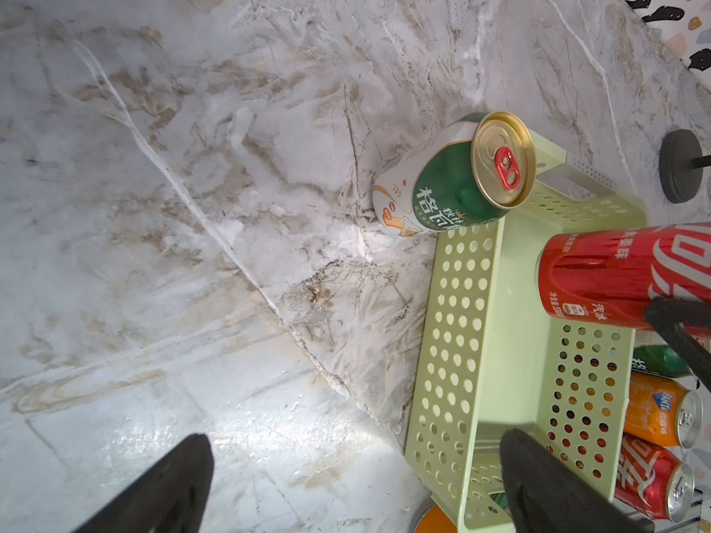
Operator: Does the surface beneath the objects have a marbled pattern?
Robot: Yes, the surface has a marbled pattern.
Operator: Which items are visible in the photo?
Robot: Drink cans, a plastic basket, dark gripper fingers, a marbled surface
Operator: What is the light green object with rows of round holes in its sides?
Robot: A plastic basket
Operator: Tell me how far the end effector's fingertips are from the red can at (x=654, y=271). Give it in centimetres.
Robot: 19.1cm
